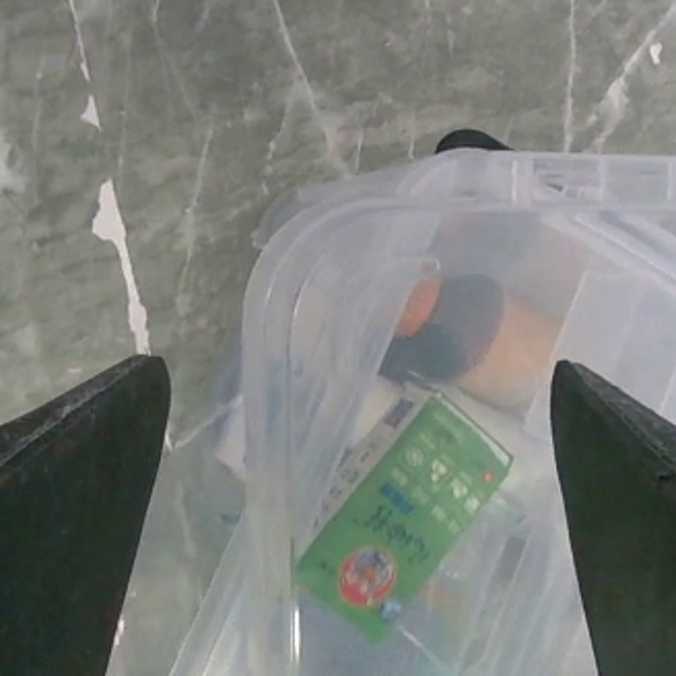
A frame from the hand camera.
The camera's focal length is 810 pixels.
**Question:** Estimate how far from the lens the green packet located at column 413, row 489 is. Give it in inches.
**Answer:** 7.8 in.

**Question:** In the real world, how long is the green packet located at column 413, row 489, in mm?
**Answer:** 56 mm.

